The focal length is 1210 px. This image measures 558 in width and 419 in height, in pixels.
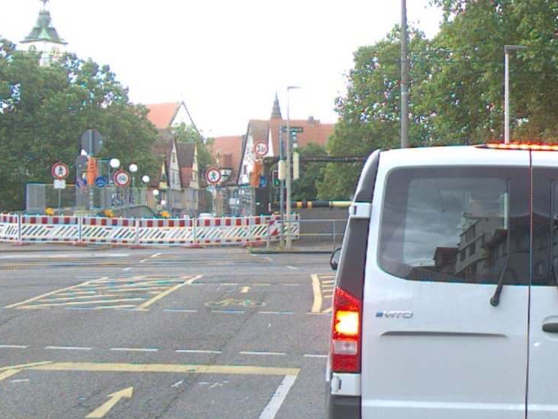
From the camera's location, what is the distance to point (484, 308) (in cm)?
535

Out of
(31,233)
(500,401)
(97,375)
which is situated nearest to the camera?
(500,401)

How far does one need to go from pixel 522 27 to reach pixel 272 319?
27.5 metres

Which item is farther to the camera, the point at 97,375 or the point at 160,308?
the point at 160,308

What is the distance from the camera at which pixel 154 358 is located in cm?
1294

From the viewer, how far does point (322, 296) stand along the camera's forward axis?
825 inches

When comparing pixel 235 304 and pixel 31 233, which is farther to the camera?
pixel 31 233

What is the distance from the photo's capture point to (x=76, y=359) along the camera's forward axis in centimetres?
1278

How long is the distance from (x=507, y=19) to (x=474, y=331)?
39.4 m

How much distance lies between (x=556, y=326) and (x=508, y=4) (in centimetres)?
3935

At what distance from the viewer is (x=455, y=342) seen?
534 centimetres

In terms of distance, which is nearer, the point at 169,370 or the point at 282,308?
the point at 169,370

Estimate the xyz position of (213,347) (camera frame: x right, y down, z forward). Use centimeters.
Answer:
(-72, 148, 1383)

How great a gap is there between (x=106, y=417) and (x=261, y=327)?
6730 mm

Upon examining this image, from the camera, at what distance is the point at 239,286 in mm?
23666

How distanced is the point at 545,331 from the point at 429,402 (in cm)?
60

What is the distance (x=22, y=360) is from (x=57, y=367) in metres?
0.63

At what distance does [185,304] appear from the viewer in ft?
64.6

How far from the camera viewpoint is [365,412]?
5.39 meters

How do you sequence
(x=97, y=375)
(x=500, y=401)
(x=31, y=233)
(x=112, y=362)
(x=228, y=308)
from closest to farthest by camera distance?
(x=500, y=401) → (x=97, y=375) → (x=112, y=362) → (x=228, y=308) → (x=31, y=233)

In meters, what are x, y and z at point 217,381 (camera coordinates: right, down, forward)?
(-0.55, 1.51, 11.31)

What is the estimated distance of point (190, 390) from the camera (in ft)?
35.6

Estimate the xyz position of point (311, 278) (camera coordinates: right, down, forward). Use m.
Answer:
(0.70, 1.40, 25.77)
